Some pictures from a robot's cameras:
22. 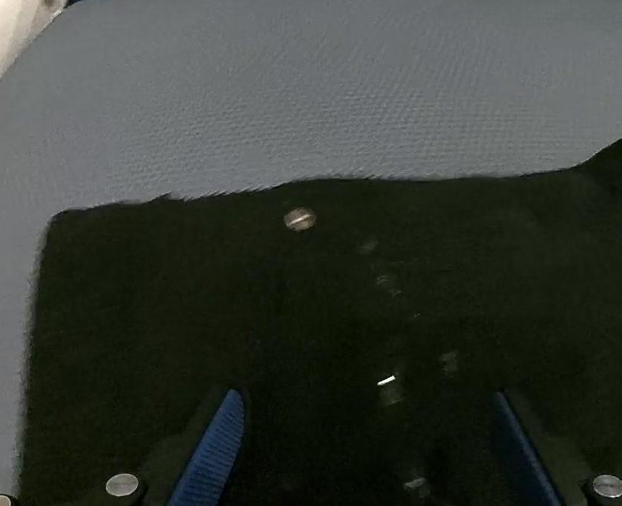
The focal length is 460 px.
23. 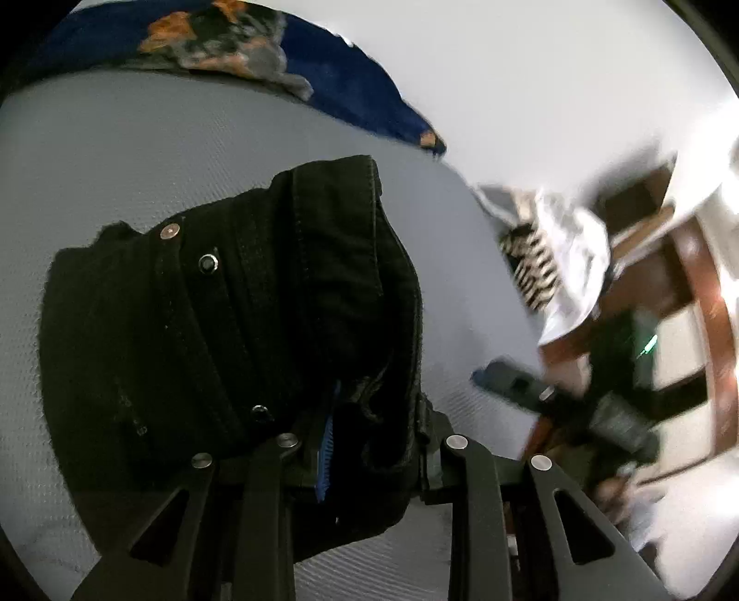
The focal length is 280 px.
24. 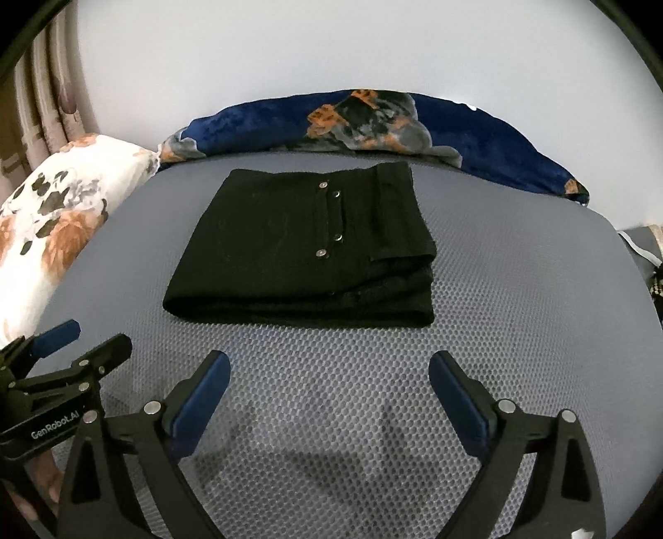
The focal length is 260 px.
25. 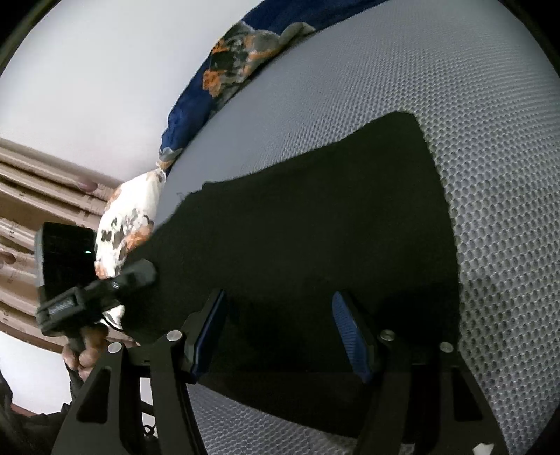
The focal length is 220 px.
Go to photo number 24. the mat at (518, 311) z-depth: 22.1 centimeters.
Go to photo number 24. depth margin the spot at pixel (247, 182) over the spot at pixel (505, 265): 5.1 centimeters.
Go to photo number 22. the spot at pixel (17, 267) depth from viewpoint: 24.7 centimeters.
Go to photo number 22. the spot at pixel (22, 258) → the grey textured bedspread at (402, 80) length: 27.1 centimeters.
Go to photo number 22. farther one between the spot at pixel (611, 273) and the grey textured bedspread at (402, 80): The grey textured bedspread at (402, 80).
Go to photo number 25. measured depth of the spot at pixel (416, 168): 11.4 centimeters.
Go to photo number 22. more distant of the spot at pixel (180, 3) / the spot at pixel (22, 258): The spot at pixel (180, 3).
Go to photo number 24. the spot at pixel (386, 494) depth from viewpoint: 13.4 centimeters.
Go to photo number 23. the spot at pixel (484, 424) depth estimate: 34.9 centimeters.
